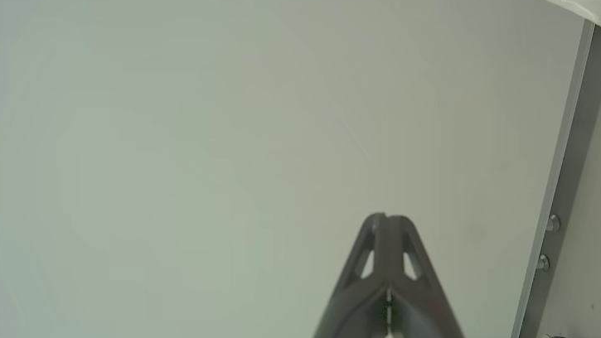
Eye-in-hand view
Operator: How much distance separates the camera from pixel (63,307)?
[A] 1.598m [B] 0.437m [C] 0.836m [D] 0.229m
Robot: [C]
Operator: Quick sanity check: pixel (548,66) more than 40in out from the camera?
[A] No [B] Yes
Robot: [A]
